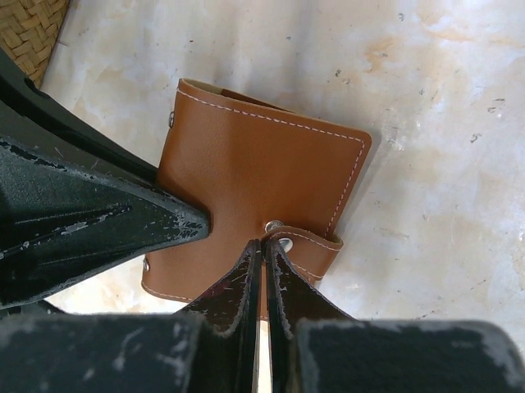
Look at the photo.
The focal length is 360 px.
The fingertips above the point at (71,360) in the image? Yes.
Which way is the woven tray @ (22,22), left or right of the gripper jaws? The woven tray @ (22,22)? left.
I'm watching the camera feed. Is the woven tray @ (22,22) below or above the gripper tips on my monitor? The woven tray @ (22,22) appears above the gripper tips in the 2D image.
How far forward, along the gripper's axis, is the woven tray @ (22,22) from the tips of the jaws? Looks like 12.0 centimeters.
